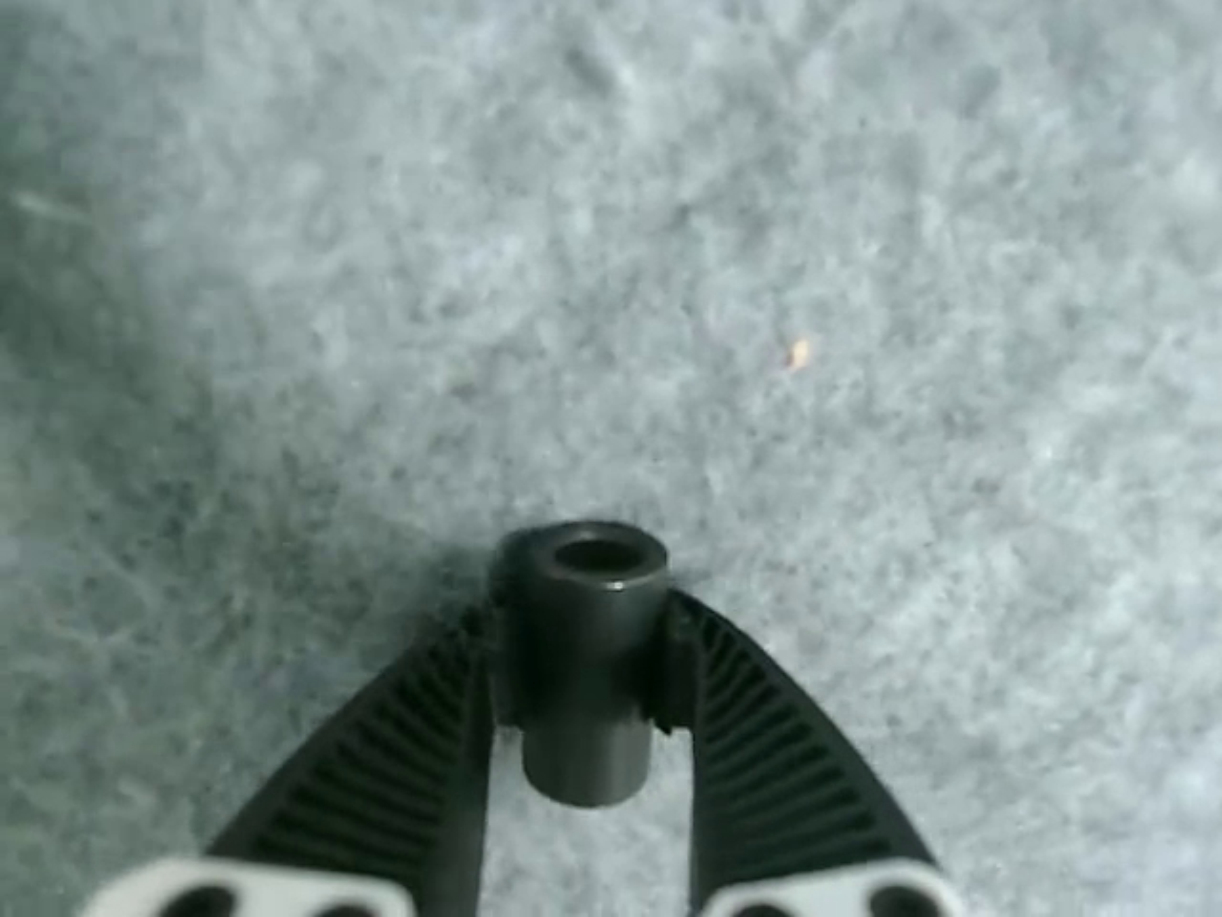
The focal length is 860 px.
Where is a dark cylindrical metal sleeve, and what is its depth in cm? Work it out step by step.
Position in the image: (592, 591)
Edge pixels: (516, 655), (649, 670)
Size in pixels = √((649 − 516)² + (670 − 655)²) = 134 px
True size ≈ 1.7 cm
Distance = focal length × true size / size in pixels = 860 × 1.7 / 134 = 10.9 cm
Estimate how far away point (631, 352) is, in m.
0.094
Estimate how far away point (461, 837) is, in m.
0.089
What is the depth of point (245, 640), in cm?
11.1
